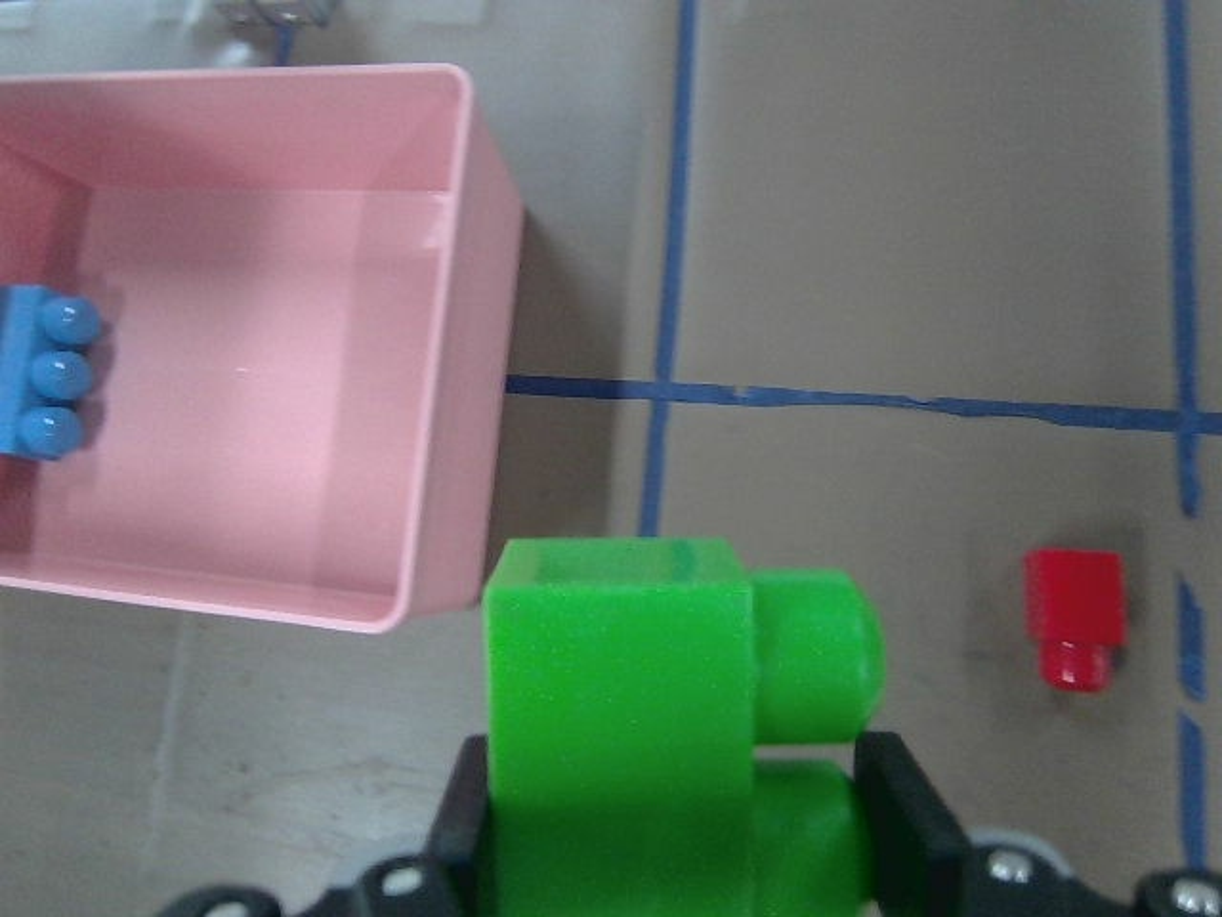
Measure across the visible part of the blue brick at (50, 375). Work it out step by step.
Actual span: about 9.5 cm
Endpoints: (50, 291), (50, 459)
Span in pixels = 459 - 291 = 168 px
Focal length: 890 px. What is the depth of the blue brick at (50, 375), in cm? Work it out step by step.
Depth = focal length * actual span / span in pixels = 890 * 9.5 / 168 = 50.3 cm
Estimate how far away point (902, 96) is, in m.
0.444
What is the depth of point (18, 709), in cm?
49.4
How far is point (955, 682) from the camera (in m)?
0.394
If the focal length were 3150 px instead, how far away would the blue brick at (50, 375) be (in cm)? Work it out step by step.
Depth = focal length * actual span / span in pixels = 3150 * 9.5 / 168 = 178.1 cm
